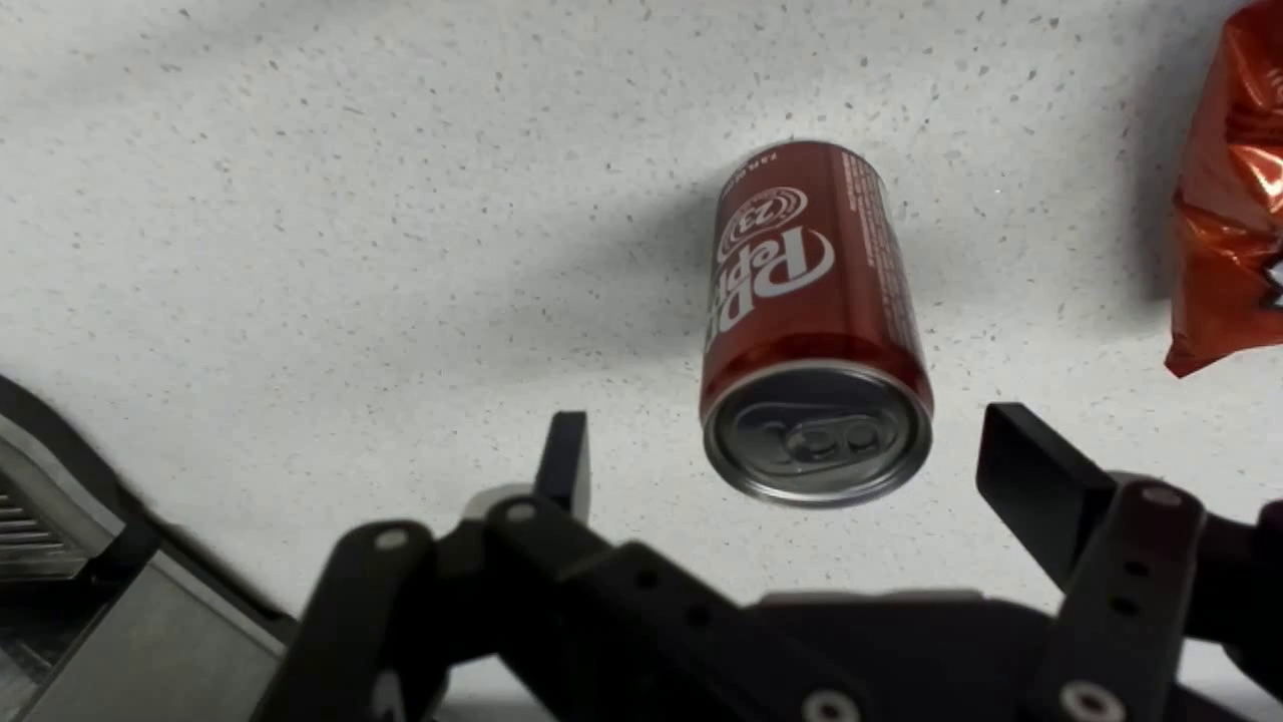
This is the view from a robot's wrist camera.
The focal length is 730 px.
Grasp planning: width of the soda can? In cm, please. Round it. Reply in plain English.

5 cm or so.

